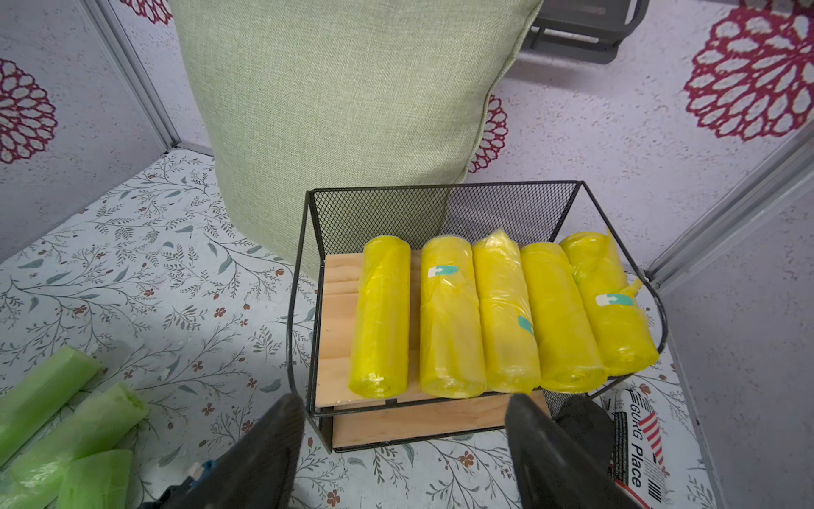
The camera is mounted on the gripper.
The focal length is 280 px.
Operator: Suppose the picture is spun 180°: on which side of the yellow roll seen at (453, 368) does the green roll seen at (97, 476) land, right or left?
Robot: Right
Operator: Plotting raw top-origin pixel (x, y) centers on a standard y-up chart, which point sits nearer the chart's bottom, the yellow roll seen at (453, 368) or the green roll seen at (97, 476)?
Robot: The yellow roll
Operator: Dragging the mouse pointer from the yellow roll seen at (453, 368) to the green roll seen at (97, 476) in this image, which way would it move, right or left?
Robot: Left
